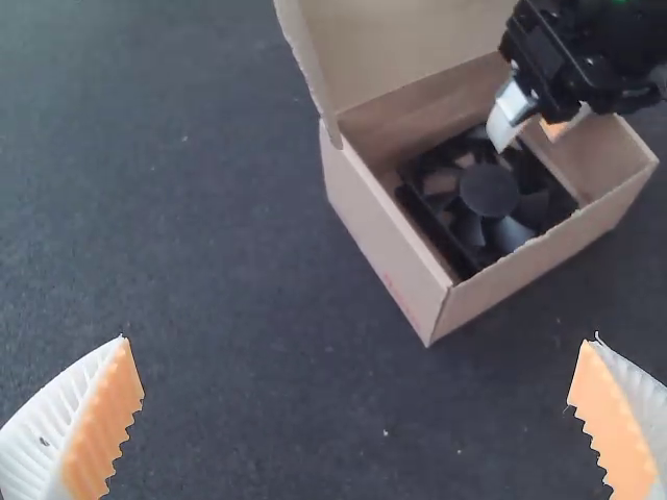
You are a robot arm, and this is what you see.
Input: If you stretched a string from the point at (633, 259) straight to the point at (478, 446), how long would it be?
Output: 0.181 m.
Input: Give me the depth of the point at (633, 259).
Output: 0.381 m.
Input: What's the range from the camera to the point at (622, 272)?
Output: 0.376 m.
Input: How much is the distance from the point at (622, 272) to the point at (16, 324)?
Output: 0.448 m.
